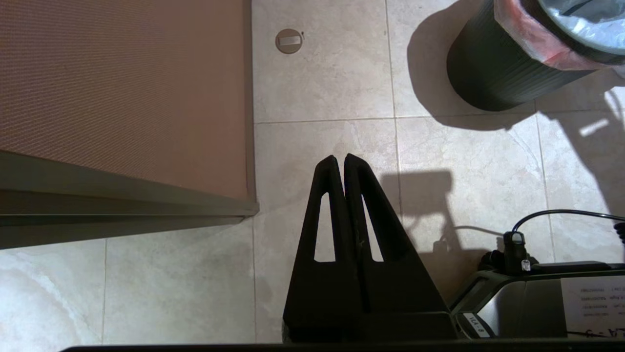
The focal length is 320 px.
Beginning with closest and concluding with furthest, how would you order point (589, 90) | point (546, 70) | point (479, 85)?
point (546, 70) → point (479, 85) → point (589, 90)

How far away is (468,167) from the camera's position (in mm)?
664

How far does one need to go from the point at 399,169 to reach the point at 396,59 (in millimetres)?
244

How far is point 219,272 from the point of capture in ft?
2.110

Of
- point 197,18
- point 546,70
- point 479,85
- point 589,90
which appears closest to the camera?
point 197,18

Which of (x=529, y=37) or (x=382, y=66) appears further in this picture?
(x=382, y=66)

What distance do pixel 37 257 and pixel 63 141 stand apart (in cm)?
64.4

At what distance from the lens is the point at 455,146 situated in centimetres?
66.9

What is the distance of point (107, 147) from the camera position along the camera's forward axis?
221mm

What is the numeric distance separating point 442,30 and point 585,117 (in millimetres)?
357

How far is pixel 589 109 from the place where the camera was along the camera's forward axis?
2.221 ft

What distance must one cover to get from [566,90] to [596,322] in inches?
20.31

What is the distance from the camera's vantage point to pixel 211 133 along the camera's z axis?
417mm

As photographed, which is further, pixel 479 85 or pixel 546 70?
pixel 479 85

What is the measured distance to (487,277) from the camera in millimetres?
457

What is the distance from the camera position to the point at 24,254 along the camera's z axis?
64.8 centimetres

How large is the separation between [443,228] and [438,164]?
0.132 m

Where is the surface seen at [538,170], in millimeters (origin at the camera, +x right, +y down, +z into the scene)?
(480, -20, 662)

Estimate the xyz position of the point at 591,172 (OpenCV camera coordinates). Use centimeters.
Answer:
(58.9, -1.6, 66.1)

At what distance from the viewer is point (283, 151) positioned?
66.9 centimetres

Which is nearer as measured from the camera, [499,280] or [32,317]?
[499,280]

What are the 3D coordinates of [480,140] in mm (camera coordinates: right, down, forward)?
(361, -85, 670)

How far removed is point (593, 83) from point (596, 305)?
53.8 centimetres
